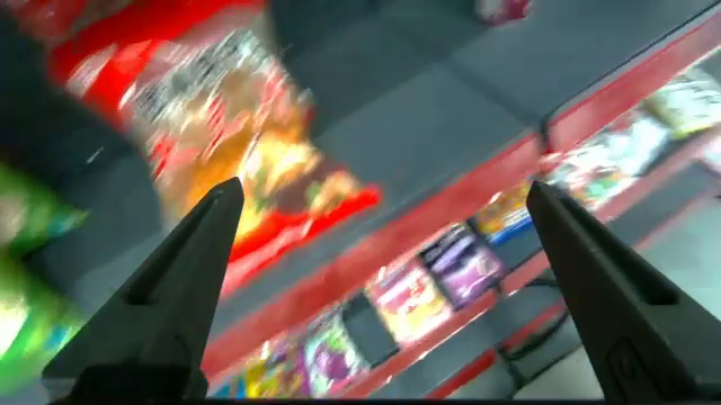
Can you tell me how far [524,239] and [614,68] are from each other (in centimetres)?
41.3

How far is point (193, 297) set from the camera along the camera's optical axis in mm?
89

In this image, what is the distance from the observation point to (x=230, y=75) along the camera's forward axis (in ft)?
1.02

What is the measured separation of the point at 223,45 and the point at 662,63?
0.41m

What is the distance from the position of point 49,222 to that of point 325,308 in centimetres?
31.8

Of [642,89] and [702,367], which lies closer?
[702,367]

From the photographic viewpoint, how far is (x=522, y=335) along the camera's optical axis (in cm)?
100.4

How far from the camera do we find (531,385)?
902 mm

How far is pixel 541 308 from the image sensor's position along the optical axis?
1027 millimetres

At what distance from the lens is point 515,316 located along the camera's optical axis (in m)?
1.02

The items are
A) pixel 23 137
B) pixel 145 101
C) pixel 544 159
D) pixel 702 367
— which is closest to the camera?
pixel 702 367

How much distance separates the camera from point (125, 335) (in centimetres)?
7.0

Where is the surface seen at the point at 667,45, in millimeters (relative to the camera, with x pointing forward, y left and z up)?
(356, -293, 159)

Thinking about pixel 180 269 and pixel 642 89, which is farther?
pixel 642 89

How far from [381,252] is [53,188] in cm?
40.6

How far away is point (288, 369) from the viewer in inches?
26.35

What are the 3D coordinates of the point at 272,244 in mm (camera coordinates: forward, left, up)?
(315, 75, -28)
